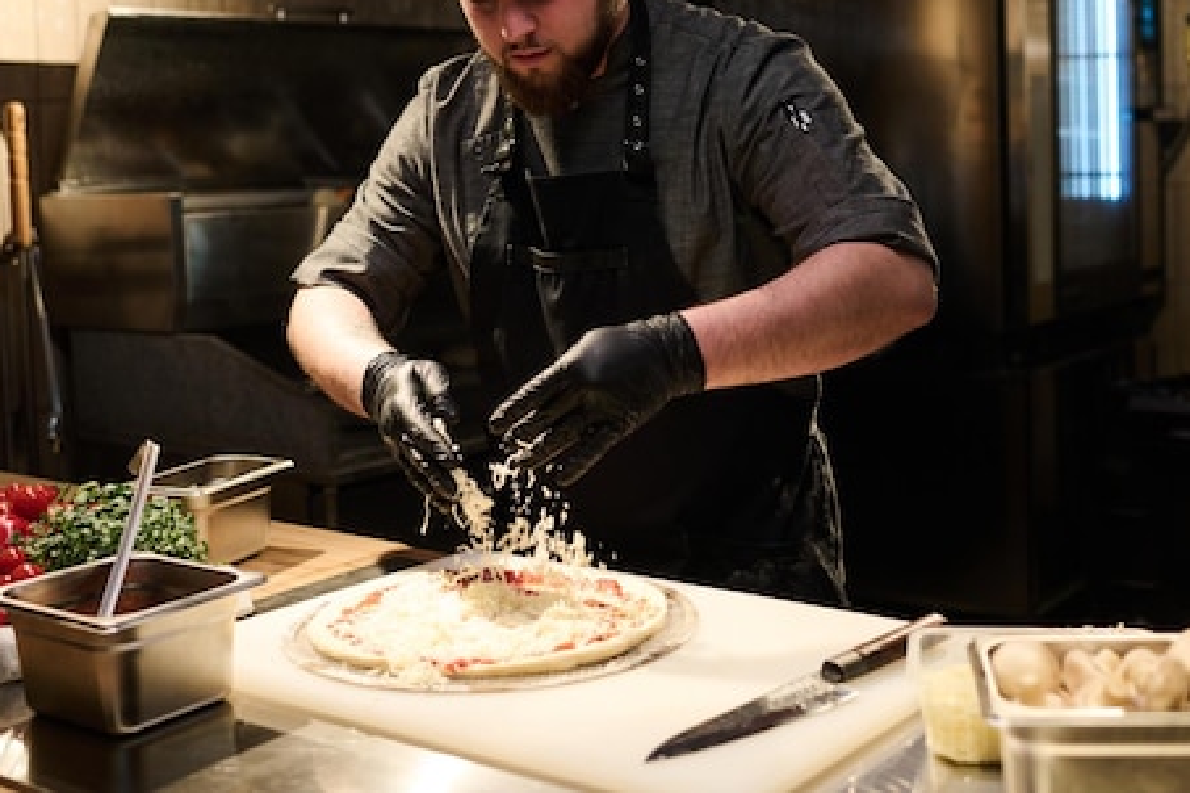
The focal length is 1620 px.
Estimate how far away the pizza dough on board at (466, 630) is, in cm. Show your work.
Edges: (301, 628), (674, 614)
Actual span: about 39.6 cm
Span in pixels = sqrt((674 - 301)^2 + (628 - 614)^2) = 373 px
Depth = focal length * actual span / span in pixels = 1620 * 39.6 / 373 = 172.0 cm
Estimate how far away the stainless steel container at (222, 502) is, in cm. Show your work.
Edges: (156, 473), (286, 472)
Actual span: about 16.9 cm
Span in pixels = sqrt((286 - 156)^2 + (473 - 472)^2) = 130 px
Depth = focal length * actual span / span in pixels = 1620 * 16.9 / 130 = 210.6 cm
